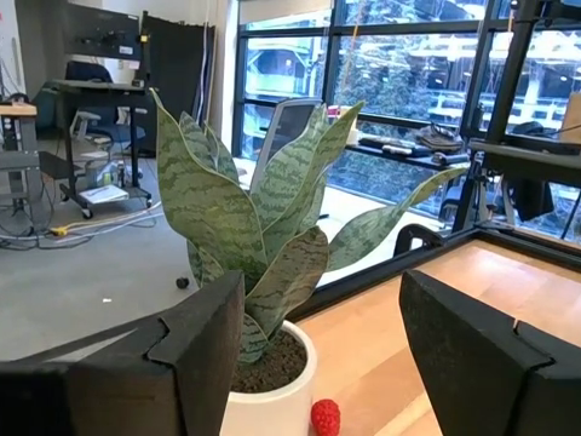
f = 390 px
Hey, is the red berry near x=324, y=418 off to the right of your fingertips? Answer yes or no.
Answer:
Yes
In the camera image, which side of the hand is the potted plant near x=247, y=242 on: right or left?
Answer:
left
Camera-relative depth: does the potted plant near x=247, y=242 move closer or farther to get to the red berry near x=324, y=418?
Answer:
farther
